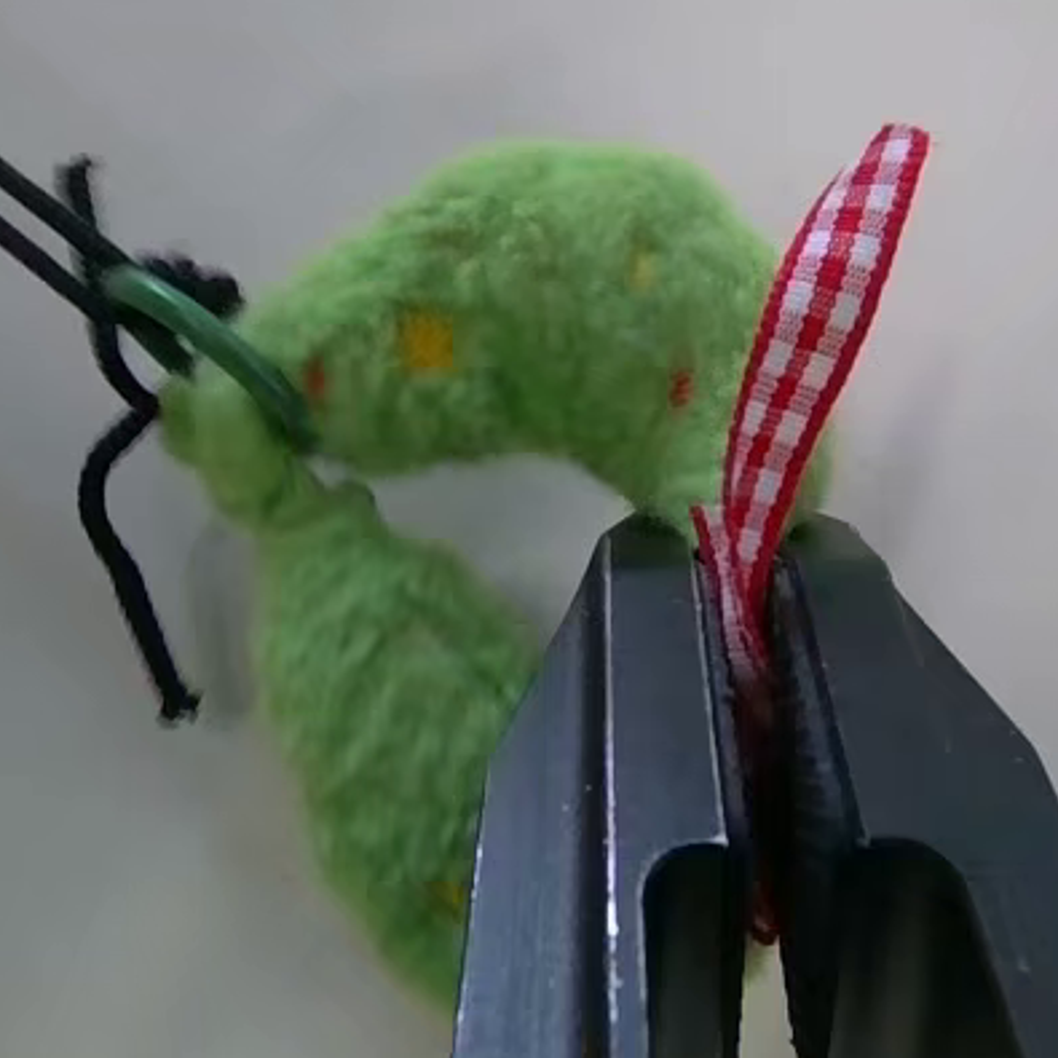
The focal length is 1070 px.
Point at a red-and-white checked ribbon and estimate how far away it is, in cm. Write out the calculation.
Location: (828, 282)
Endpoints: (723, 631), (860, 157)
Apparent size = √((860 − 723)² + (631 − 157)²) = 493 px
Actual size ≈ 3.6 cm
Depth = focal length × actual size ÷ apparent size = 1070 × 3.6 ÷ 493 = 7.8 cm
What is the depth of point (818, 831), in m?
0.063
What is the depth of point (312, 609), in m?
0.089
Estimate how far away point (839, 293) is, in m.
0.073
